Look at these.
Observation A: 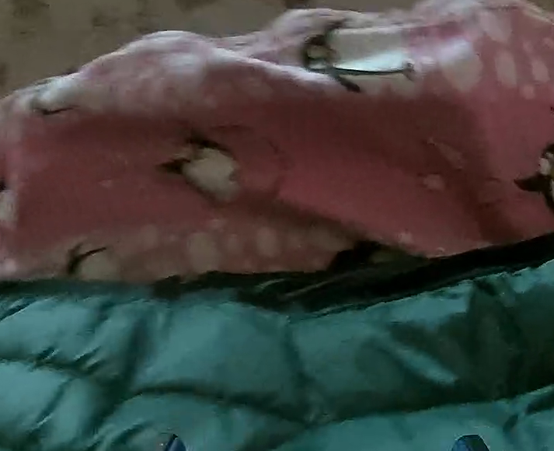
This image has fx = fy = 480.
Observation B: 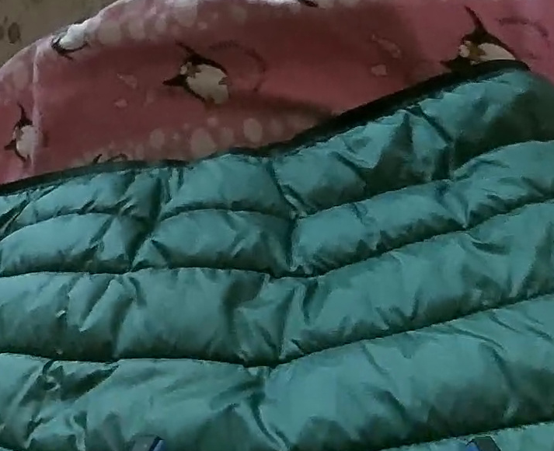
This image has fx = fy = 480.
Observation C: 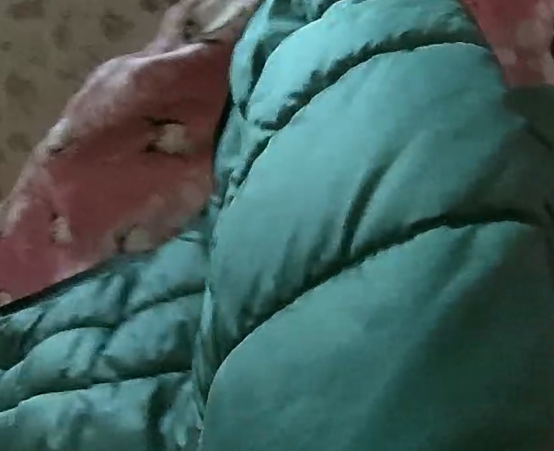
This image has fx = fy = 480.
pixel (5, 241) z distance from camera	49.0 centimetres
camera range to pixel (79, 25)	37.5 centimetres
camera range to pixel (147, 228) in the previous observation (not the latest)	22.8 centimetres
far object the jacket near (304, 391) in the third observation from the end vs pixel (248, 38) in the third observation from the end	pixel (248, 38) in the third observation from the end
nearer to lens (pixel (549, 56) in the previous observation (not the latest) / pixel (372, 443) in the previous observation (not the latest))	pixel (372, 443) in the previous observation (not the latest)
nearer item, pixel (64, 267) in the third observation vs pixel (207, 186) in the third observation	pixel (207, 186) in the third observation
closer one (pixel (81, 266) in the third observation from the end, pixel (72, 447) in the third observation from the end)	pixel (72, 447) in the third observation from the end
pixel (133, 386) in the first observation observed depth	16.8 centimetres
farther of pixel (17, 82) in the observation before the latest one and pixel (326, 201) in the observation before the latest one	pixel (17, 82) in the observation before the latest one
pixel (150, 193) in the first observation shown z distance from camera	27.7 centimetres
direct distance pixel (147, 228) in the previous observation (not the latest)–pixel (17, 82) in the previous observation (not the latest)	27.0 centimetres
